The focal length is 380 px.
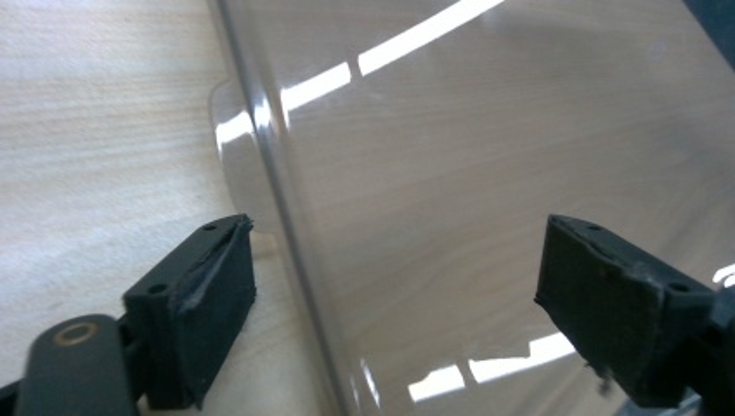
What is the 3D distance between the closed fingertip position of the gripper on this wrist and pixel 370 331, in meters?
0.032

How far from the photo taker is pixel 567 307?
0.272ft

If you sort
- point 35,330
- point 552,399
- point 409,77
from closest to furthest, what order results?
point 35,330 → point 552,399 → point 409,77

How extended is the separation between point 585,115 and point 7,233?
0.897ft

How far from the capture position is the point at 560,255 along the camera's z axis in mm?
85

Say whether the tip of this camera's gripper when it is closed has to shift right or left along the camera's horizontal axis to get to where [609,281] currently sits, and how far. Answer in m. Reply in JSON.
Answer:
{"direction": "right", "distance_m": 0.036}

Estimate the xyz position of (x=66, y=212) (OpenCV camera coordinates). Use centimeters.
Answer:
(-7.3, 0.1, 9.1)

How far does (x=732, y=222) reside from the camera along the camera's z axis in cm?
28.5

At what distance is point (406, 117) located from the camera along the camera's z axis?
15.9 cm

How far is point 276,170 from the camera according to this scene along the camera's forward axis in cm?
12.1

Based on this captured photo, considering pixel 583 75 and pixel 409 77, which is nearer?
pixel 409 77

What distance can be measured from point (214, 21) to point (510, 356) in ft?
0.525

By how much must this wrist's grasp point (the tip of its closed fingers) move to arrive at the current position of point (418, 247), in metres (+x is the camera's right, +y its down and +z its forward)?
(0.009, 0.006, 0.022)

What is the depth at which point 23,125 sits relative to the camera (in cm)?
9.3

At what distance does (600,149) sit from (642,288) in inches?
7.70

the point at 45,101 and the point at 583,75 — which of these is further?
the point at 583,75

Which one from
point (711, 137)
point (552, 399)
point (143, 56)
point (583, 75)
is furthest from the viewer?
point (711, 137)

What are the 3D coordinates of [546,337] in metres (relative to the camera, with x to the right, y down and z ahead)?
(0.071, 0.051, 0.149)

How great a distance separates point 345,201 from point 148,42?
3.15 inches

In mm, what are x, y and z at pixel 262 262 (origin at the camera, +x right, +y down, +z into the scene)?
(-30, 16, 109)

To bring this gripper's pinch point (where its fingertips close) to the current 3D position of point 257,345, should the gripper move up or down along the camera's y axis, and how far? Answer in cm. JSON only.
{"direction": "down", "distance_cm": 2.9}

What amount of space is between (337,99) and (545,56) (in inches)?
6.66

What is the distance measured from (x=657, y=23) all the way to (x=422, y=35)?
36.3 centimetres

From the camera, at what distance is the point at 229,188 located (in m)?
0.112

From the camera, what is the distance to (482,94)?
0.627 feet

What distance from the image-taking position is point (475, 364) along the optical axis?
0.420ft
